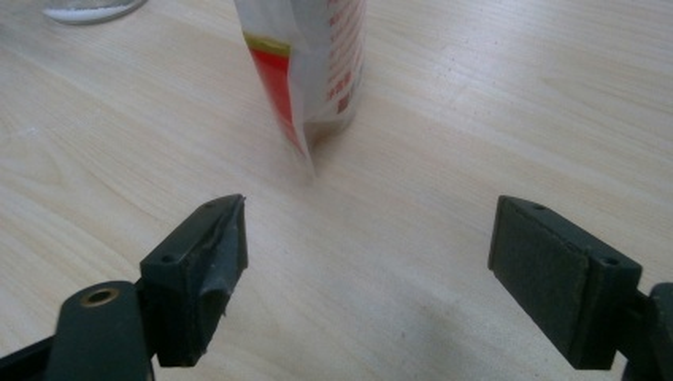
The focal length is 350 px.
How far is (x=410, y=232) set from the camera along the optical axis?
0.145 metres

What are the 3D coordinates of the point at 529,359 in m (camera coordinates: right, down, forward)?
(0.066, 0.058, 0.117)

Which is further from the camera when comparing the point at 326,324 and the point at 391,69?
the point at 391,69

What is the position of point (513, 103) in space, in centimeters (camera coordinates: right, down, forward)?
(9.4, -4.6, 18.3)

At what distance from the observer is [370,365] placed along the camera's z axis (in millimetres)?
118

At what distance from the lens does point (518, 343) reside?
0.120m

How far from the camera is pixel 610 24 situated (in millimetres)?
221

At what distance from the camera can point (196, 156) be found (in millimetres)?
173

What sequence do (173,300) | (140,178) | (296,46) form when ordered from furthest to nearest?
1. (140,178)
2. (296,46)
3. (173,300)

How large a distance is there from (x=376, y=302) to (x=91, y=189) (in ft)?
0.471

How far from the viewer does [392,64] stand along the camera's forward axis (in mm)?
204

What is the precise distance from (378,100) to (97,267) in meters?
0.153

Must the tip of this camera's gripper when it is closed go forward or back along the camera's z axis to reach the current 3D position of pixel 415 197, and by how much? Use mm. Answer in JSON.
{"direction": "forward", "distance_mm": 42}

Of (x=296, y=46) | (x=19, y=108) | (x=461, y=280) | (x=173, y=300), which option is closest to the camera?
(x=173, y=300)

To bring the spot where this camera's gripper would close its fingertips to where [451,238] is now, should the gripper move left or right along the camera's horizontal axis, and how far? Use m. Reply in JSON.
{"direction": "right", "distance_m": 0.039}

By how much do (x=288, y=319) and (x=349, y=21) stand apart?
0.109m

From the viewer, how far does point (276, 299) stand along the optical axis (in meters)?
0.132

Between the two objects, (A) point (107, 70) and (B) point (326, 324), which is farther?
(A) point (107, 70)

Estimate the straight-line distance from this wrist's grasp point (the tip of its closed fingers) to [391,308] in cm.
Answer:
4.2

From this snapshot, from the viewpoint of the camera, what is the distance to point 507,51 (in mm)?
207

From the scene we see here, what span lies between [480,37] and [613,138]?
9.6cm

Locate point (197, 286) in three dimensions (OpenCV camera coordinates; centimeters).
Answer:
(-2.7, 1.9, 6.6)

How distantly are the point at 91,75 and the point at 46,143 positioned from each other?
5.5cm

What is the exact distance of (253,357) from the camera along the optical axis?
0.121 m

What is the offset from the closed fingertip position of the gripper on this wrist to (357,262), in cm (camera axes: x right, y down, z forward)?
(0.0, 2.3, 2.7)

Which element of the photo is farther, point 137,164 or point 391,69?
point 391,69
